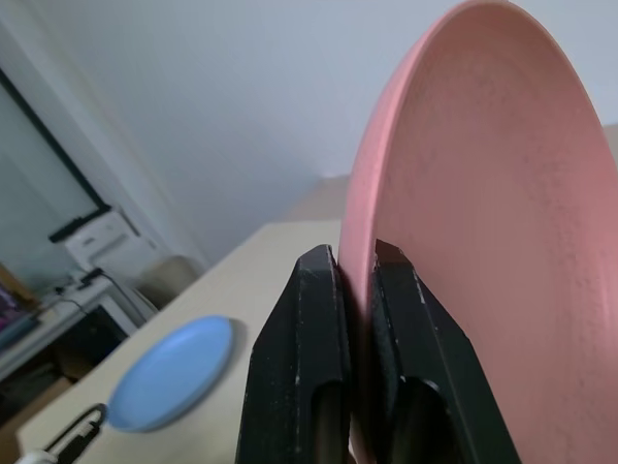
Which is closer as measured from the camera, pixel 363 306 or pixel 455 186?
pixel 363 306

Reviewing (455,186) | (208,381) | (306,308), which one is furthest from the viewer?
(208,381)

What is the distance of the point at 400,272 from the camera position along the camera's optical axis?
0.243 feet

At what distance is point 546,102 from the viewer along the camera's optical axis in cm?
16.8

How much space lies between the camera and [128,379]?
0.60m

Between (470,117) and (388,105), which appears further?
(470,117)

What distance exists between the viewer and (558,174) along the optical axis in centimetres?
18.2

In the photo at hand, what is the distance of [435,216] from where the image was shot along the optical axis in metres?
0.13

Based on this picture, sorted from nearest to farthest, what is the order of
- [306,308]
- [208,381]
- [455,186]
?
1. [306,308]
2. [455,186]
3. [208,381]

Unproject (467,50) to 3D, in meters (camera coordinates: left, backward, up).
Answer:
(-0.051, -0.129, 0.058)

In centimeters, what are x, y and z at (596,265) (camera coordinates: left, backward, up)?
(-13.4, -18.9, -1.5)

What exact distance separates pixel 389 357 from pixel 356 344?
0.033ft

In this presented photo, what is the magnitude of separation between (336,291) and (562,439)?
135 mm

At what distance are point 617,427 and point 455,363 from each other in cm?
15.3

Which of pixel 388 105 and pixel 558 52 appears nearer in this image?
pixel 388 105

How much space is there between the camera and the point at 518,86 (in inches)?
6.21

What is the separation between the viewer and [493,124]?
0.15 meters

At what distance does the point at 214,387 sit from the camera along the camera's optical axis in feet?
1.65

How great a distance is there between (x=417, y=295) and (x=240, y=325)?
561 mm

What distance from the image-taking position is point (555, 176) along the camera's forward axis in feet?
0.60

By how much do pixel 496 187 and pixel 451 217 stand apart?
0.128ft

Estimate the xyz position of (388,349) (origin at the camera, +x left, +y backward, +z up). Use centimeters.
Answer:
(-1.2, -6.3, -1.8)

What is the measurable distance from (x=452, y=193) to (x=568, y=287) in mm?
94
